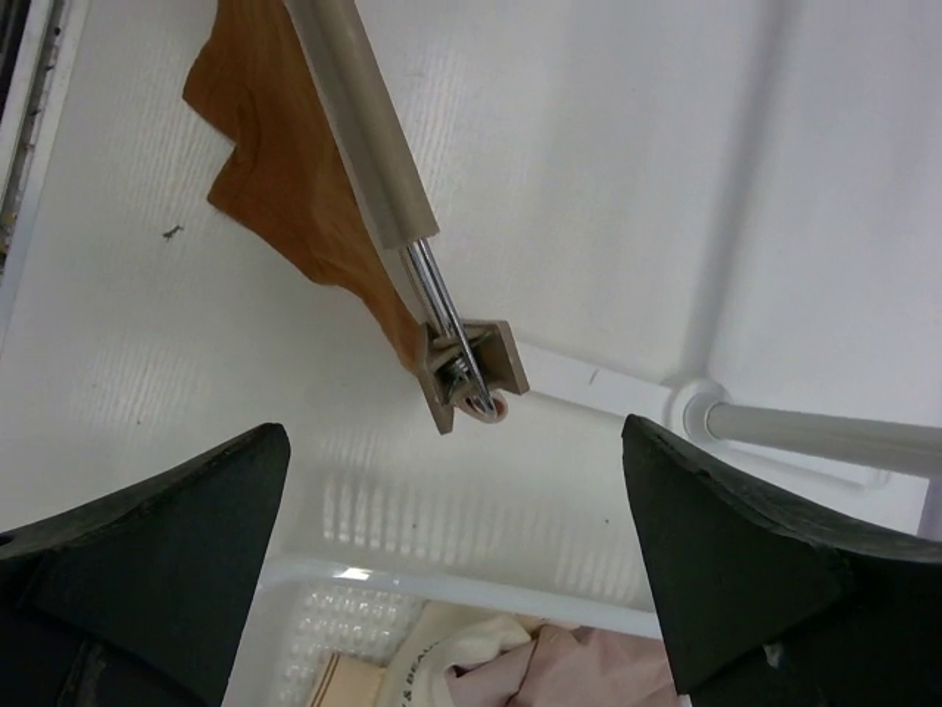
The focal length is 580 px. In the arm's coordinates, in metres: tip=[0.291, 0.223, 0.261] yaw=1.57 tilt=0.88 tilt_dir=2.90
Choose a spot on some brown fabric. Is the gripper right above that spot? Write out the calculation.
Brown fabric: at (283, 184)
Where the gripper would land: (365, 377)
Error right in the image ≈ -0.048 m
Error up in the image ≈ 0.118 m
Image right, in the arm's axes = (cos(yaw), sin(yaw)) = (cos(1.57), sin(1.57)) = (0.001, 1.000)
Image up, in the arm's axes = (-sin(yaw), cos(yaw)) = (-1.000, 0.001)
Move = error right × image right + error up × image up = -0.048 × (0.001, 1.000) + 0.118 × (-1.000, 0.001) = (-0.118, -0.048) m
Goal = tip + move = (0.291, 0.223) + (-0.118, -0.048) = (0.173, 0.175) m
Distance to move = √((-0.118)² + (-0.048)²) = 0.127 m
Lined up (within 0.02 m)? 0.127 ≥ 0.02, so no
